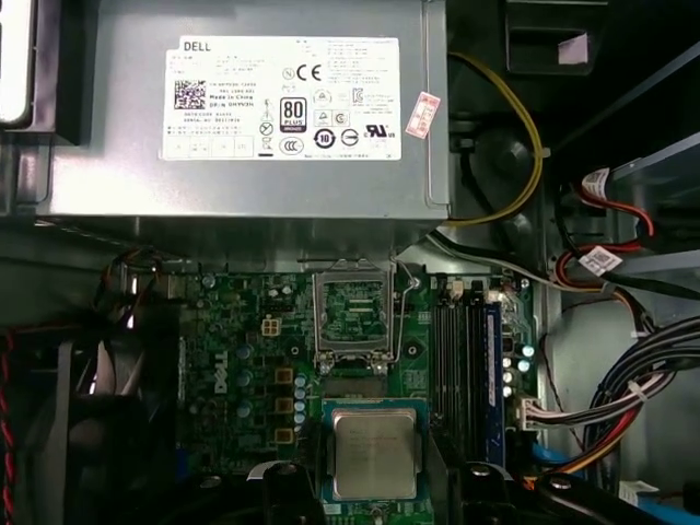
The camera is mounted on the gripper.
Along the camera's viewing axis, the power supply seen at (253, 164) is 5.6 inches out.
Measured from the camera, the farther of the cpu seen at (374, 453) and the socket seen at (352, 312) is the socket.
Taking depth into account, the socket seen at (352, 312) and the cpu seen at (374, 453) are 5.3 inches apart.
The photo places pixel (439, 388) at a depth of 10.7 inches.
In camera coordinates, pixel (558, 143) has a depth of 11.4 inches.
